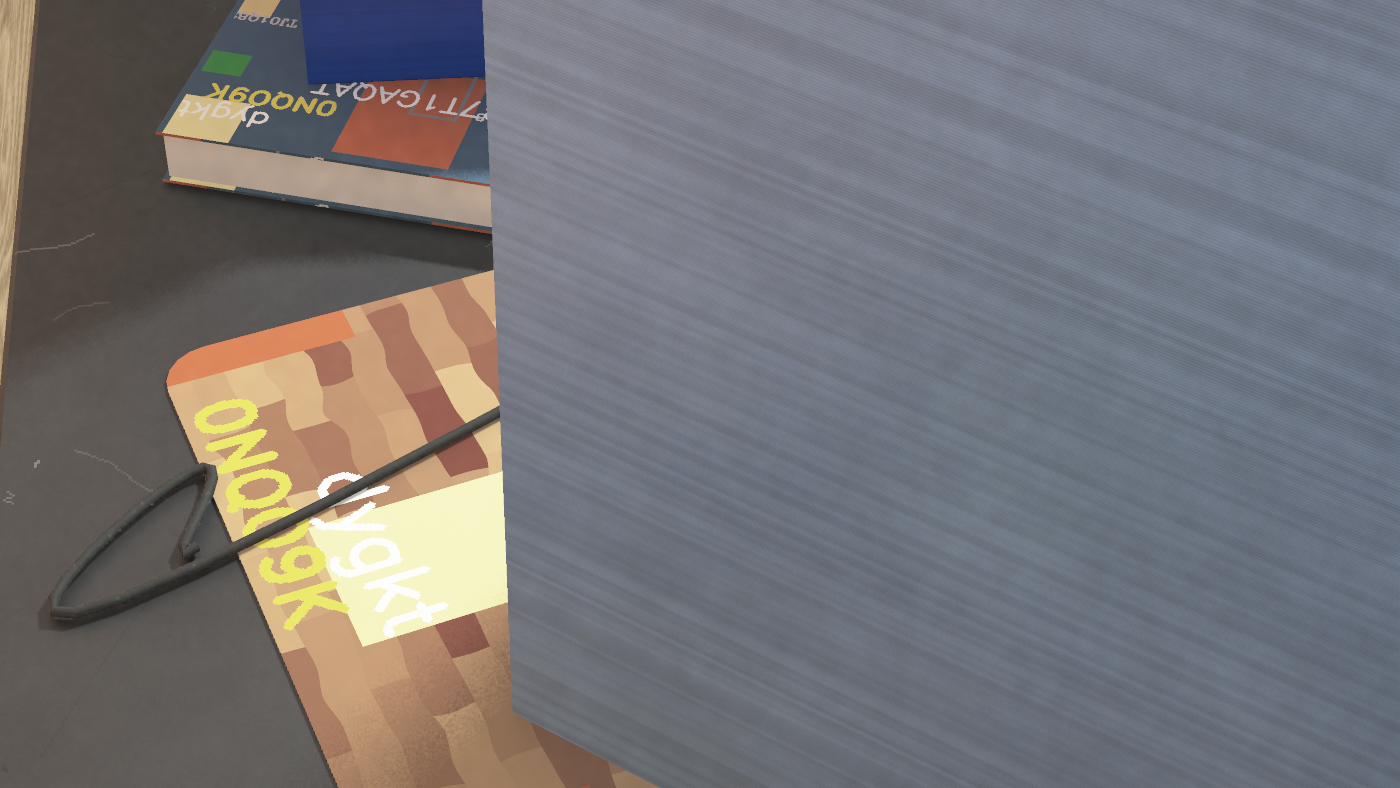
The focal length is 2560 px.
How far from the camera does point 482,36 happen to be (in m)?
0.788

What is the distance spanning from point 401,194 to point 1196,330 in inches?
14.86

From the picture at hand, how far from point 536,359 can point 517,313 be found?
0.039 ft

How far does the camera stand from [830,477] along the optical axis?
51.9cm

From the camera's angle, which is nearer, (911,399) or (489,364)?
(911,399)

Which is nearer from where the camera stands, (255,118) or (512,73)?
(512,73)

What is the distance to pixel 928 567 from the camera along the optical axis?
519 millimetres

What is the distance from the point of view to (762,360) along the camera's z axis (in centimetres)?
50.9

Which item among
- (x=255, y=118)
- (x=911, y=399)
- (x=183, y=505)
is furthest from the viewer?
(x=255, y=118)

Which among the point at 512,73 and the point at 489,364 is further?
the point at 489,364

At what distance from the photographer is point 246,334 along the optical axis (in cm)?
73.9

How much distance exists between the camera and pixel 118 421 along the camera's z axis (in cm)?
71.1

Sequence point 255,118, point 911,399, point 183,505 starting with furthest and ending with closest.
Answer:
point 255,118 > point 183,505 > point 911,399

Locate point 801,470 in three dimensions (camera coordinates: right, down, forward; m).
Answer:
(0.021, 0.016, 0.522)

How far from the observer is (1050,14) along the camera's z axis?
1.380ft

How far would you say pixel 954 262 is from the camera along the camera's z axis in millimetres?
465

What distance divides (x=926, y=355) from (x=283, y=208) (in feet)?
1.139

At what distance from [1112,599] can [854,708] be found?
0.278 feet

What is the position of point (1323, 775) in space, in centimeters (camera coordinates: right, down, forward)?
(12.0, 7.3, 49.1)

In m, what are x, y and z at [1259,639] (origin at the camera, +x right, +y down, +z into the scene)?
(0.105, 0.046, 0.479)

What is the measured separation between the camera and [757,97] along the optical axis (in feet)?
1.535

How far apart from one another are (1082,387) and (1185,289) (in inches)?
1.35
